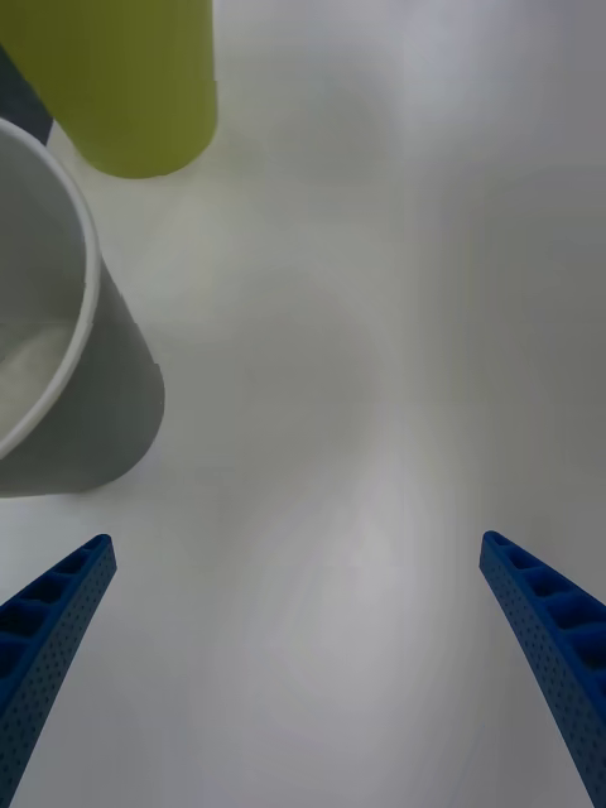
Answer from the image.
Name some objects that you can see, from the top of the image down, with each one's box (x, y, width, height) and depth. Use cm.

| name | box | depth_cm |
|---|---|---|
| yellow-green cup | [0, 0, 216, 178] | 39.2 |
| gray cup | [0, 120, 164, 376] | 25.0 |

